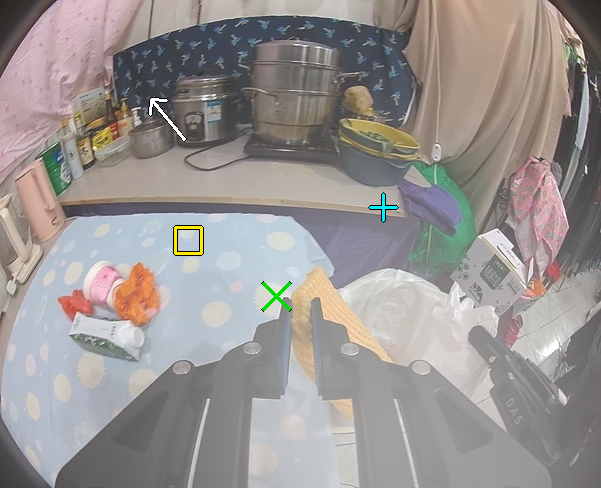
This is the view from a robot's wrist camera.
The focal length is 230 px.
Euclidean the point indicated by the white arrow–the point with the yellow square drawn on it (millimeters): 956
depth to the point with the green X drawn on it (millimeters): 358
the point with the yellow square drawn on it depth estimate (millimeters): 416
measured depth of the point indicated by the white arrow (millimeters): 799
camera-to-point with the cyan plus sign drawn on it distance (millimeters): 528
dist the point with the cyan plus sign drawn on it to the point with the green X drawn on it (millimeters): 338
